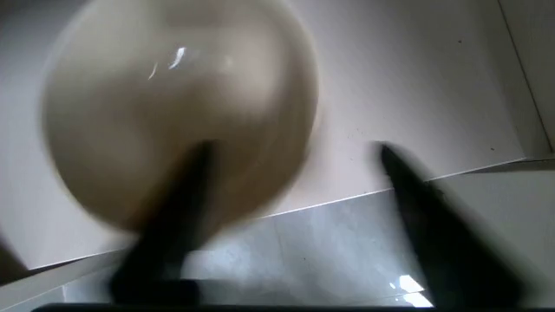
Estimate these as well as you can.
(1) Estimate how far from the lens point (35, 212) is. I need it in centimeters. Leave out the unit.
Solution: 25.0
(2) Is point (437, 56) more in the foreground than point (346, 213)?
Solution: yes
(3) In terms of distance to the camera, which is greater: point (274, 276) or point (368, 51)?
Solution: point (274, 276)
